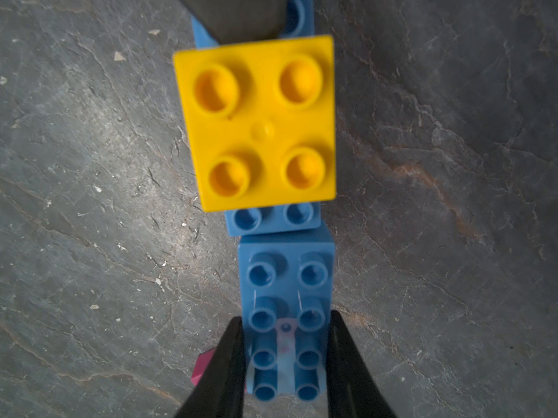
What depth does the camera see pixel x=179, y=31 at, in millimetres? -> The depth is 125 millimetres.
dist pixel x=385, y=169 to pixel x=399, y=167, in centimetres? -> Around 0.9 centimetres.
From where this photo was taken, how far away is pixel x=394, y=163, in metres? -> 0.150 metres or so.
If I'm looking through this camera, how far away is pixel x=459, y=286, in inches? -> It's 7.1 inches away.
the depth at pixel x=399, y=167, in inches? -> Around 6.0 inches.
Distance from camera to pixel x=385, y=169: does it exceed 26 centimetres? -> no
